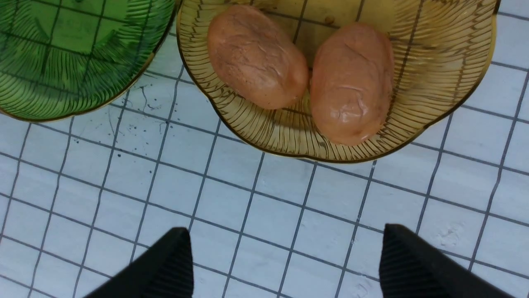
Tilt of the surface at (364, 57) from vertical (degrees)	61 degrees
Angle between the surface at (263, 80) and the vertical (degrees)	64 degrees
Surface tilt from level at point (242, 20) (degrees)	24 degrees
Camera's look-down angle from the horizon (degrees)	79 degrees
